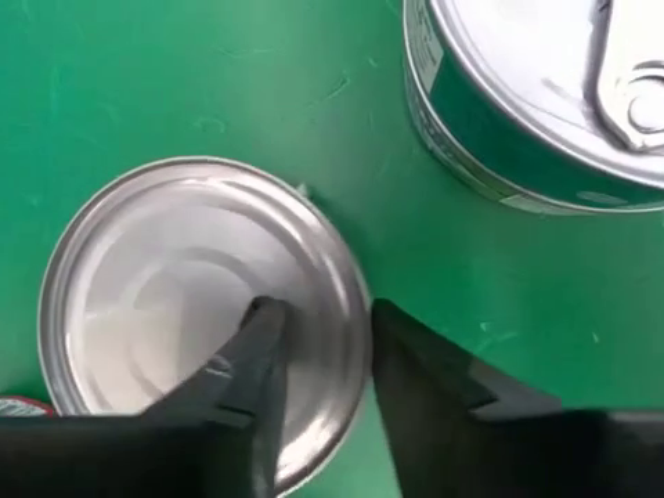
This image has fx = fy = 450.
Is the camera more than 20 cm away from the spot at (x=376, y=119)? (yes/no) no
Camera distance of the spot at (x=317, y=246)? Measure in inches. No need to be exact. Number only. 4
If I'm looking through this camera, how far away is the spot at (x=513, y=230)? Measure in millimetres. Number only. 116
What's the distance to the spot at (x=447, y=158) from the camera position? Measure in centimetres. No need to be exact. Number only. 10
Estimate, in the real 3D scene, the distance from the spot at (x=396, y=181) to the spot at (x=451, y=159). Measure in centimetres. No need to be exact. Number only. 2
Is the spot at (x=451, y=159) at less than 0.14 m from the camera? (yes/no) yes
